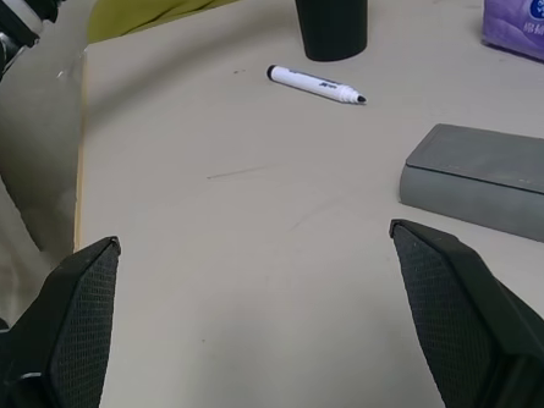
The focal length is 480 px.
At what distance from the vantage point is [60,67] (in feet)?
3.247

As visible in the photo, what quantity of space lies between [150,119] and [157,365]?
11.43 inches

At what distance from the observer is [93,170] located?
0.410m

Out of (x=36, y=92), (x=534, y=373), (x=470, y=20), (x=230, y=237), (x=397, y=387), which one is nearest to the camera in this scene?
(x=534, y=373)

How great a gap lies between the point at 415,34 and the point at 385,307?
1.155ft

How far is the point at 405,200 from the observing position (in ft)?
0.986

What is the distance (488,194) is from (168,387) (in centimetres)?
19.5

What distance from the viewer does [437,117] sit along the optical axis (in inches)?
14.71

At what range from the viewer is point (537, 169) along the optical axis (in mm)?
262

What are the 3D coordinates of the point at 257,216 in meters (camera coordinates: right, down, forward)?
(-0.010, 0.009, 0.318)

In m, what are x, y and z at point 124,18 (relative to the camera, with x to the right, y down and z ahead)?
(-0.287, -0.359, 0.914)

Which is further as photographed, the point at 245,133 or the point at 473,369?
the point at 245,133

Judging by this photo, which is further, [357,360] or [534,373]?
[357,360]

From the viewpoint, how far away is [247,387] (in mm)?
216

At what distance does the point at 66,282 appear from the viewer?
3.81 inches

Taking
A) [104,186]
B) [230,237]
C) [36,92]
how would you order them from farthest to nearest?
[36,92] → [104,186] → [230,237]

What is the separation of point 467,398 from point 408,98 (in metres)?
0.344

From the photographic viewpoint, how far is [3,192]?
1099 mm

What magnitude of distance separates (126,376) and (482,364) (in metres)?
0.191

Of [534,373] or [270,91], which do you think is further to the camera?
[270,91]

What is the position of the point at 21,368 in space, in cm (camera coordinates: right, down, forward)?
(-4.2, 2.8, 7.5)

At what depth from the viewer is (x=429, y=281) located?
11.2 centimetres

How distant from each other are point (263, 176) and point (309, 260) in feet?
0.320
